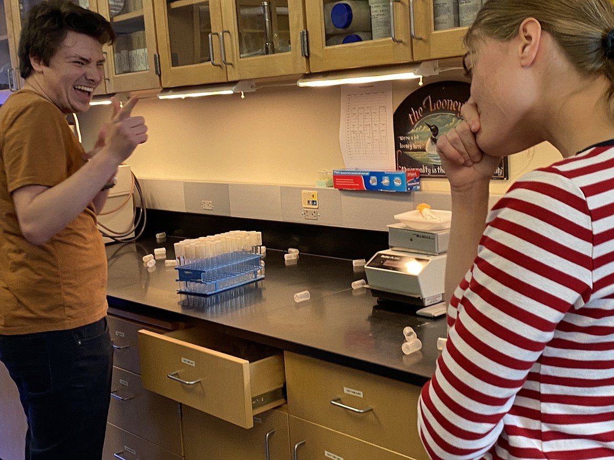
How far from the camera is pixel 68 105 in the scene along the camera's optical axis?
1724 millimetres

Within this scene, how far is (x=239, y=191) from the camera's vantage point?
2.76 meters

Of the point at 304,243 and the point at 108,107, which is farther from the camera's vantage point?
the point at 108,107

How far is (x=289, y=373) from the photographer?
1.64 metres

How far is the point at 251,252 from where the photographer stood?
7.30ft

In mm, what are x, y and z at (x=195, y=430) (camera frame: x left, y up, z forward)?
(311, -560, 1916)

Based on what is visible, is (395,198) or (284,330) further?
(395,198)

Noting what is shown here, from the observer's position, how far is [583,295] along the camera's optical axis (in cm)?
70

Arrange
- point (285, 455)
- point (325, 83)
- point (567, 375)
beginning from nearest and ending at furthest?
point (567, 375) < point (285, 455) < point (325, 83)

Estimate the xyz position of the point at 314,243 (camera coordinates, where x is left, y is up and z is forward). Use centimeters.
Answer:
(-3, -5, 253)

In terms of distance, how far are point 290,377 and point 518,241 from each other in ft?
3.37

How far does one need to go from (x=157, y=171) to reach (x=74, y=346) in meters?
1.70

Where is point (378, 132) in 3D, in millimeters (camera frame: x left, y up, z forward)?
(-238, 324, 2277)

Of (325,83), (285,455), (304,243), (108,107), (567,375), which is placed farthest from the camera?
(108,107)

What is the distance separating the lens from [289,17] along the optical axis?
6.64ft

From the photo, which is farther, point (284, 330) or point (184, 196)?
point (184, 196)

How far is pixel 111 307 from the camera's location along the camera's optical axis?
219 centimetres

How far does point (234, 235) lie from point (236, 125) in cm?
77

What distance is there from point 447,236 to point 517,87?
3.21 feet

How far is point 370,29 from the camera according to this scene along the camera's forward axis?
1867 mm

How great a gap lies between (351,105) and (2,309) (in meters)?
1.28

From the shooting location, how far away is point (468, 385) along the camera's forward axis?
743 millimetres

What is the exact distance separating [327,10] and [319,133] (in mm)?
617
